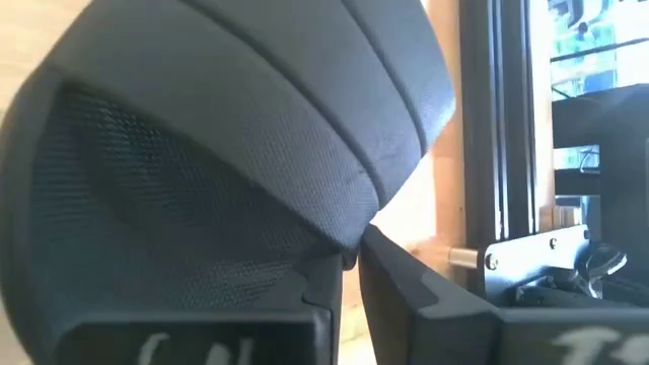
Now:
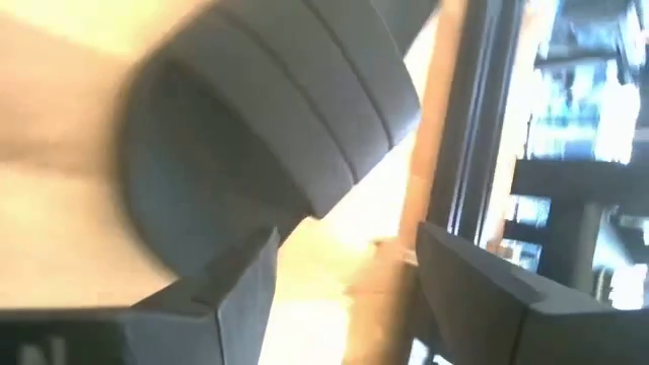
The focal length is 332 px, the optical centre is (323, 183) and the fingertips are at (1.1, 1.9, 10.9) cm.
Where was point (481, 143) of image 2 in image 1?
[510, 98]
